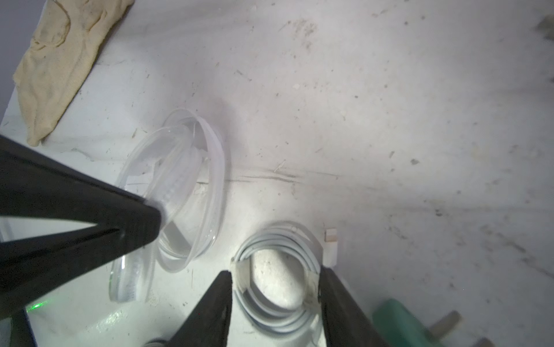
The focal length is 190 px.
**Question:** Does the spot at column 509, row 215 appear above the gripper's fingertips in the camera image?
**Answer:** Yes.

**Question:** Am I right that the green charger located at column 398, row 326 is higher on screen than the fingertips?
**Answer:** No.

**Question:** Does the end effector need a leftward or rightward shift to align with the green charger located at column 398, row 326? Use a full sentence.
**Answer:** In this image, the green charger located at column 398, row 326 sits on the gripper's right.

